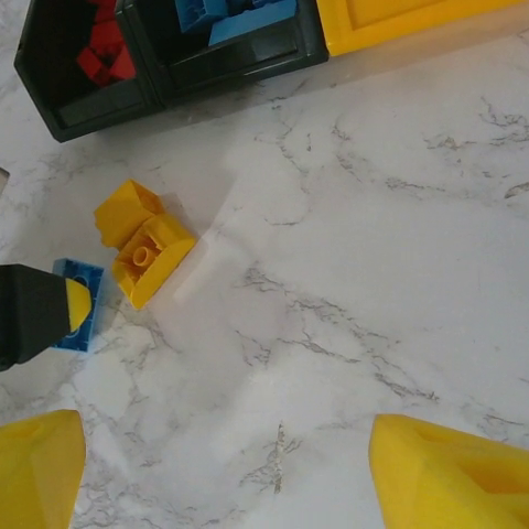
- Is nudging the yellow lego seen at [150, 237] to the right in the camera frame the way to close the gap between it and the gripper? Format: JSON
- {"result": "yes"}
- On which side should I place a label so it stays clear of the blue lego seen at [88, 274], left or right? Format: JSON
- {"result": "right"}
